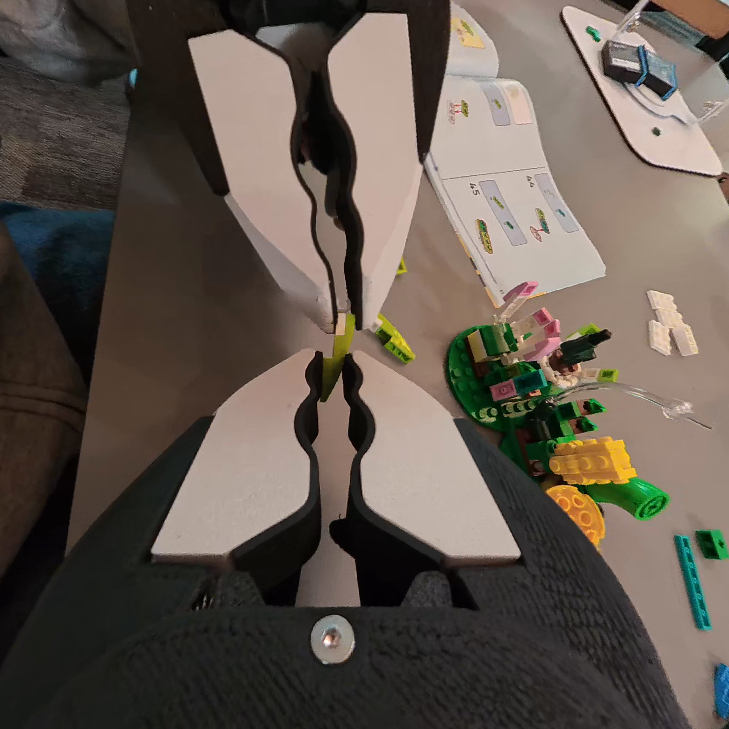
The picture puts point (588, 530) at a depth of 7 in.
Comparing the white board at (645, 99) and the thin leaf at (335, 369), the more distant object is the white board.
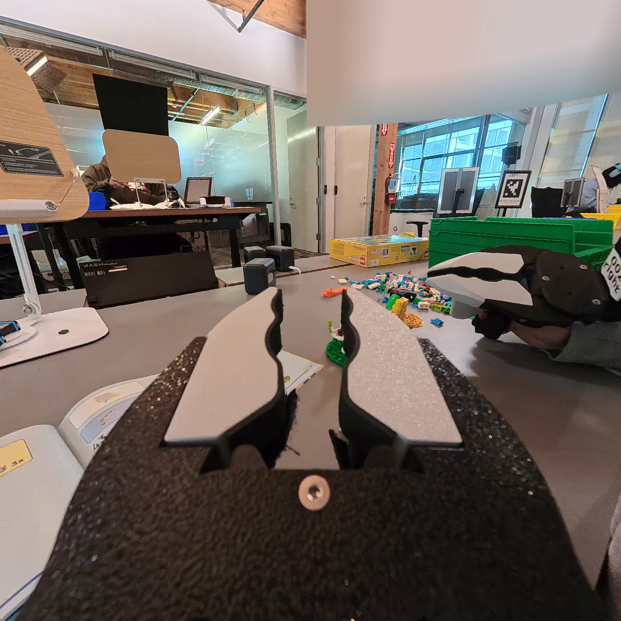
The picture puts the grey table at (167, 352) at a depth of 13 in.
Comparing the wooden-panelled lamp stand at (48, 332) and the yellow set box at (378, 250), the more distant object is the yellow set box.
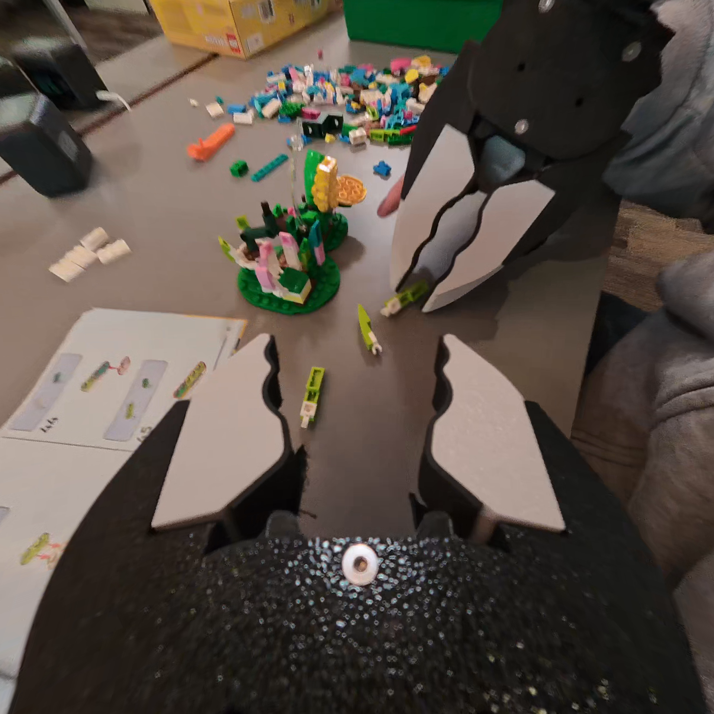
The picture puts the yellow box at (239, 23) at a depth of 17 in.
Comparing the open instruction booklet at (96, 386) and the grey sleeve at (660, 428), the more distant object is the open instruction booklet.
